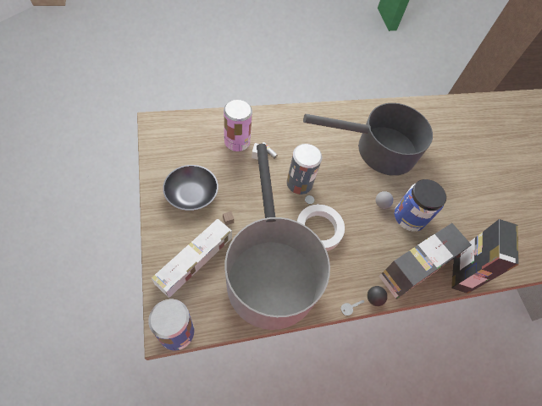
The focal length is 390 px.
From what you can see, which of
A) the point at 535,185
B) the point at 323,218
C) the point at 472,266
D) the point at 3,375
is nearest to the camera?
the point at 472,266

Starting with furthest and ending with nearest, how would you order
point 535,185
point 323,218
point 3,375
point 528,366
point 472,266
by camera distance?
point 528,366 → point 3,375 → point 535,185 → point 323,218 → point 472,266

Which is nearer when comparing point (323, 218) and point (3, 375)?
point (323, 218)

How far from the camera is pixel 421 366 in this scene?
62.83 inches

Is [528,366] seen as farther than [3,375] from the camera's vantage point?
Yes

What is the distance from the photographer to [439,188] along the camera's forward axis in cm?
86.1

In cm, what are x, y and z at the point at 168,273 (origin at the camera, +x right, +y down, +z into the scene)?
(-20.2, 14.0, 78.9)

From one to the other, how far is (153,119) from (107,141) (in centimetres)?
111.6

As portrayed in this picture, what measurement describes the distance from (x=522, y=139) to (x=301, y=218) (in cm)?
75.2

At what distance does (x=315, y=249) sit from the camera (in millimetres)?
804

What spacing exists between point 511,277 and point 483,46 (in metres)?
1.605

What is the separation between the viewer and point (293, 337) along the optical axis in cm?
161.2

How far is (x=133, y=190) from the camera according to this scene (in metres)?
1.888

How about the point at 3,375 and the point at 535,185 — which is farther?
the point at 3,375

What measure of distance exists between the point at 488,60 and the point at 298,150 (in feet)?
5.525

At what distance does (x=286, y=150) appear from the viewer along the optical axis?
1.019 m

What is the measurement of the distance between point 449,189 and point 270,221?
0.524m

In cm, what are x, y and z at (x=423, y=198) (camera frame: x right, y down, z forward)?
(33.7, -1.0, 84.3)

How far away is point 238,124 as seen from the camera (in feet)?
2.985

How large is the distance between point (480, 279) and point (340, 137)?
0.497 meters

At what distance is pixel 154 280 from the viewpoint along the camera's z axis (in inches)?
30.68

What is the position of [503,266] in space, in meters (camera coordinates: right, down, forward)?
(0.446, 0.121, 0.725)

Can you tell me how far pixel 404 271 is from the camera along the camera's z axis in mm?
774
